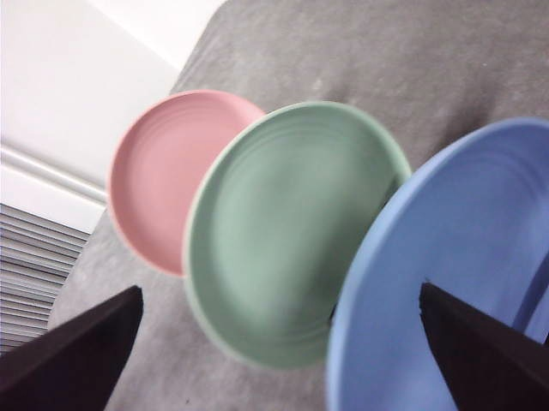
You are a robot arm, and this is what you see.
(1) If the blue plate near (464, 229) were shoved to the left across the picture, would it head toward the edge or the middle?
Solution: The middle.
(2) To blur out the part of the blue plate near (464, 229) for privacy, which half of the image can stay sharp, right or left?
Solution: Left.
